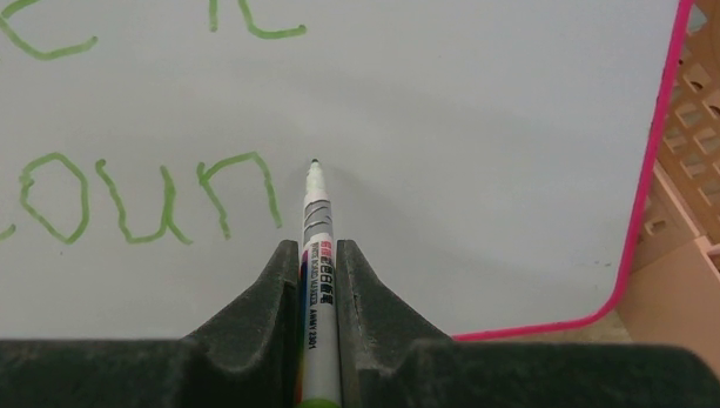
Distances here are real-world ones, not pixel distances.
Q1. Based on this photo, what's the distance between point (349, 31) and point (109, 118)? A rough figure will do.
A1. ~106 millimeters

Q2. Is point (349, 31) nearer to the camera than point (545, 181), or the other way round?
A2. point (349, 31)

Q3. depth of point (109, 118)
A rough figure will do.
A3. ~207 millimeters

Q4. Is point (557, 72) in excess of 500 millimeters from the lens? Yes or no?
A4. no

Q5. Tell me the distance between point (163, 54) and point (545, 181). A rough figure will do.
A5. ~182 millimeters

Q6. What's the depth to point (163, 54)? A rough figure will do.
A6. ~199 millimeters

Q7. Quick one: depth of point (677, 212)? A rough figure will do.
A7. ~267 millimeters

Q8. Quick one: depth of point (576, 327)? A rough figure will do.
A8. ~299 millimeters

